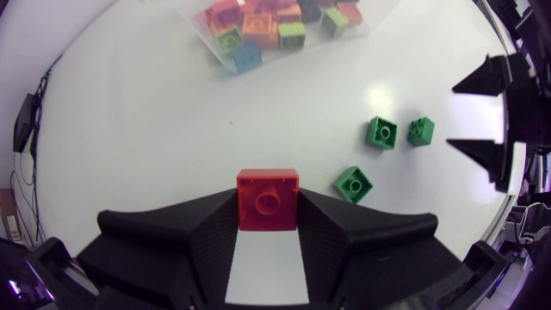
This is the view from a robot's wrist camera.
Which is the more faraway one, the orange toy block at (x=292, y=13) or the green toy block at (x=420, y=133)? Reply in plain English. In terms of distance to the camera, between the orange toy block at (x=292, y=13) and the green toy block at (x=420, y=133) the larger belongs to the green toy block.
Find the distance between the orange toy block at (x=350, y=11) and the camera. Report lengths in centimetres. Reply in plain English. In this image, the depth of the orange toy block at (x=350, y=11) is roughly 16.7cm.
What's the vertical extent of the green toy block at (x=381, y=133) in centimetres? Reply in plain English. The green toy block at (x=381, y=133) rises 2.2cm from the work surface.
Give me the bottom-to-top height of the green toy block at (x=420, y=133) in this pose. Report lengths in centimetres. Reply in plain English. The green toy block at (x=420, y=133) stands 3.1cm high.
